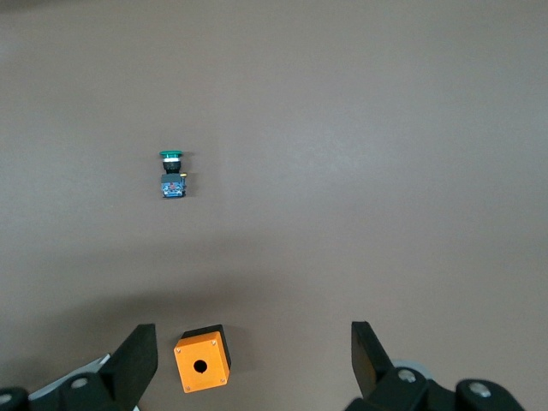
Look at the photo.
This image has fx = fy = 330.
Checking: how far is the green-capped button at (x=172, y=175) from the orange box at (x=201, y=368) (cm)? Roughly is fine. 32 cm
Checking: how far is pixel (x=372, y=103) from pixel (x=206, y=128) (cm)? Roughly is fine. 29 cm
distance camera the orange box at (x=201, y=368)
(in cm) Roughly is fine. 54 cm
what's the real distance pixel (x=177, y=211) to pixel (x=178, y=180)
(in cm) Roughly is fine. 6 cm
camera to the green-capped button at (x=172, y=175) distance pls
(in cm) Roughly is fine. 55 cm
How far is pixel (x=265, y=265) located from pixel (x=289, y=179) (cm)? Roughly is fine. 16 cm
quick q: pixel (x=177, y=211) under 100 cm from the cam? Yes
